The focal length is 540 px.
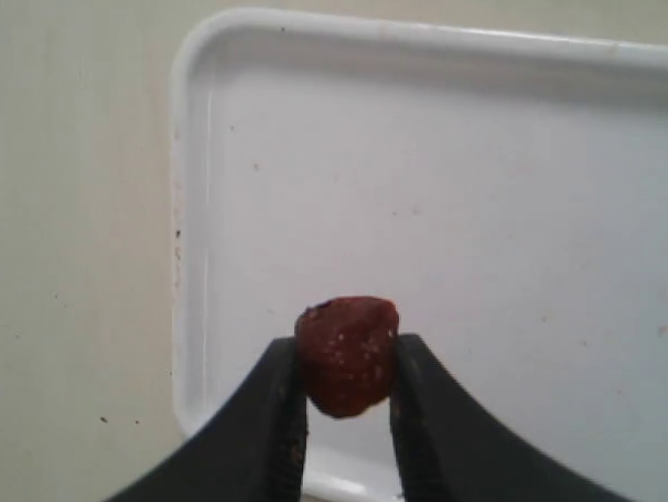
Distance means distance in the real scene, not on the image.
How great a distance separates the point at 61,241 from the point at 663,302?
247mm

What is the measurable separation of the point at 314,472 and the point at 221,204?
125 mm

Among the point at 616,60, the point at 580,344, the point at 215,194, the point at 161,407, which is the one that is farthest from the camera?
the point at 161,407

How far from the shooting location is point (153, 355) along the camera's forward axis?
257 millimetres

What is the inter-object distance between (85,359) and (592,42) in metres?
0.254

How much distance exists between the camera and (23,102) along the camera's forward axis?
0.234 meters

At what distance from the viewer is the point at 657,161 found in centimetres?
17.5

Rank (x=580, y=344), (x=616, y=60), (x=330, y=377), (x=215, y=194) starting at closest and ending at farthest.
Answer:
(x=330, y=377) → (x=616, y=60) → (x=580, y=344) → (x=215, y=194)

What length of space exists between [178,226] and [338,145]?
7.9 centimetres

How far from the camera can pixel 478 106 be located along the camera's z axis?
0.185 metres

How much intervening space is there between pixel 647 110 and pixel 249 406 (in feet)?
0.513

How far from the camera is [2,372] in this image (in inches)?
11.35

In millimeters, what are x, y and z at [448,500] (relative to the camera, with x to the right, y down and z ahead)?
(14, 30, 66)

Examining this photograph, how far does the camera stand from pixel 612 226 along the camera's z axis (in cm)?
18.5

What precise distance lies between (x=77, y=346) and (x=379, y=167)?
175 millimetres

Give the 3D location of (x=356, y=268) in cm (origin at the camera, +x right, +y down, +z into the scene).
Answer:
(0.9, 0.7, 21.6)

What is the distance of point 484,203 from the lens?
0.638 ft

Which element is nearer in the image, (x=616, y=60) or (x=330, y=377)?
(x=330, y=377)

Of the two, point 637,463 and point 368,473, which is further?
point 368,473

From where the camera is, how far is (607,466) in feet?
0.700

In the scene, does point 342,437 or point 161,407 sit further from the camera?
point 161,407

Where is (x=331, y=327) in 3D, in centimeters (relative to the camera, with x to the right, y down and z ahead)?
(-0.1, 1.5, 10.8)

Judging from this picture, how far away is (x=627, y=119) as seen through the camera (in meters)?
0.174
